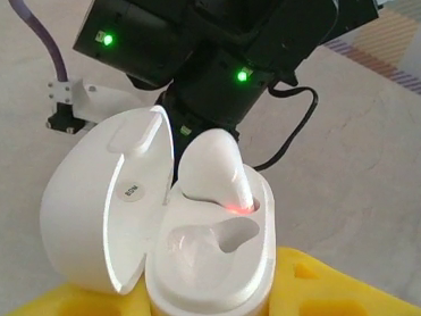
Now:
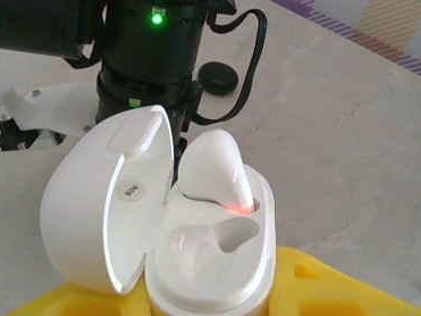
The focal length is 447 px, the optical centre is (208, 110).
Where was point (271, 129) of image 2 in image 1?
[264, 141]
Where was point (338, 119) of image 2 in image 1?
[329, 133]
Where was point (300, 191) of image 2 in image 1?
[289, 201]
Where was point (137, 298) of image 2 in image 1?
on the gripper
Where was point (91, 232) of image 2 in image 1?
on the gripper
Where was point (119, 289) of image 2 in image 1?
on the gripper
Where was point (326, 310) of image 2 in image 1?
on the gripper
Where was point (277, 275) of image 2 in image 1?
on the gripper
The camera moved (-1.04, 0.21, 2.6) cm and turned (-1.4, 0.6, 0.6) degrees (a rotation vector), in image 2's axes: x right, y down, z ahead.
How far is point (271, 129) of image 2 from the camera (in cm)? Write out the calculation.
In image 1: (264, 141)
Lens distortion: small
Corrected for the turn = (264, 141) rotated by (1.4, -0.6, -0.6) degrees = (259, 129)
Shift in x = 259 - 271 = -12 px
Pixels from centre = 259 - 208 = 51 px
Depth = (focal length · move right - pixels from centre · move ahead) / shift = (447 · (-1.04) - 51 · 2.6) / (-12) = (-464.88 - 132.6) / (-12) = -597.48 / (-12) = 49.8 cm
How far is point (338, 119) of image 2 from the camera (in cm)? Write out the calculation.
In image 1: (329, 133)
Lens distortion: small
Corrected for the turn = (329, 133) rotated by (1.4, -0.6, -0.6) degrees = (324, 121)
Shift in x = 324 - 338 = -14 px
Pixels from centre = 324 - 208 = 116 px
Depth = (focal length · move right - pixels from centre · move ahead) / shift = (447 · (-1.04) - 116 · 2.6) / (-14) = (-464.88 - 301.6) / (-14) = -766.48 / (-14) = 54.7 cm
